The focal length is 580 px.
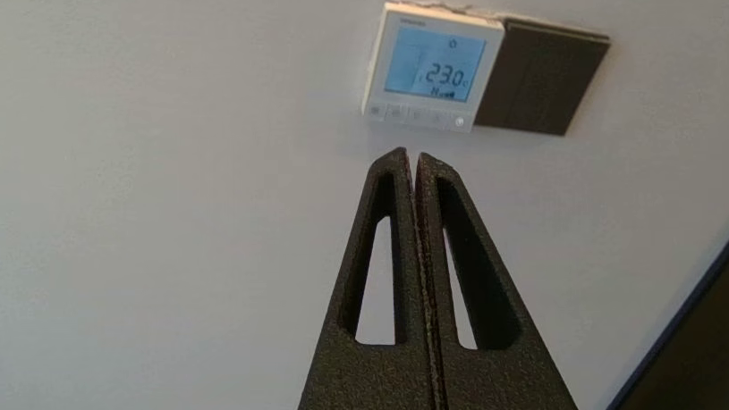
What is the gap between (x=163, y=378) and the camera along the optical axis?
57.7 centimetres

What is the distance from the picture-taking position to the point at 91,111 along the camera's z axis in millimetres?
388

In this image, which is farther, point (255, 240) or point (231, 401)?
point (231, 401)

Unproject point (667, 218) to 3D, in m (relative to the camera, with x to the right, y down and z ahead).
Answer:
(0.277, 0.012, 0.529)

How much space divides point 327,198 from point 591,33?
0.746ft

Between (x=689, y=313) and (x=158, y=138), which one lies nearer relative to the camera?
(x=158, y=138)

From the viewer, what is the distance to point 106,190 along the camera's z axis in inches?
16.95

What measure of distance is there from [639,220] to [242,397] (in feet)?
1.410

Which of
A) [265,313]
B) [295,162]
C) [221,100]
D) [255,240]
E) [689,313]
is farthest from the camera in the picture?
[689,313]

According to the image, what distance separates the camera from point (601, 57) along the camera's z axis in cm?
40.1

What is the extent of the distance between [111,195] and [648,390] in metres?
0.670

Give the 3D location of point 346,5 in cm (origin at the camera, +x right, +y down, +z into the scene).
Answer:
(-1.1, -12.6, 36.4)

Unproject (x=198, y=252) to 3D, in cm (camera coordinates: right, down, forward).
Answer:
(-13.7, 3.9, 48.1)

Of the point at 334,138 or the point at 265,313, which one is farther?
the point at 265,313

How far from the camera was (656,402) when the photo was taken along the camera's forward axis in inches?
29.73

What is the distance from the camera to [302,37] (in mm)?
374

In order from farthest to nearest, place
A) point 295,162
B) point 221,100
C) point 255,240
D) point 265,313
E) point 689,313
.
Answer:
point 689,313 → point 265,313 → point 255,240 → point 295,162 → point 221,100

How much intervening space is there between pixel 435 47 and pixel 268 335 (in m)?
0.323

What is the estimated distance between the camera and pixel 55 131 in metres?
0.394

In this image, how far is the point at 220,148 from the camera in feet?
1.377

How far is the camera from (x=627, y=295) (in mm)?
594

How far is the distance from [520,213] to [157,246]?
30.4 cm

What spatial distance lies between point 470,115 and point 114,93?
9.51 inches
